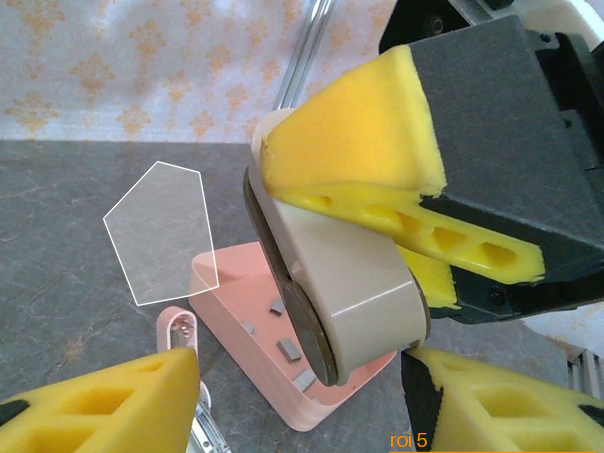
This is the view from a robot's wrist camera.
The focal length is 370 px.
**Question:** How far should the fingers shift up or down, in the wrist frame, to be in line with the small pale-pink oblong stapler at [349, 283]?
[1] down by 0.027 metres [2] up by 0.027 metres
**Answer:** 2

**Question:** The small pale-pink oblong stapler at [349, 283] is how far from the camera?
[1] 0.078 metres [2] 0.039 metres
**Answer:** 1

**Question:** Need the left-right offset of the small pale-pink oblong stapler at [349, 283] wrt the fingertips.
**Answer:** Right by 0.010 metres

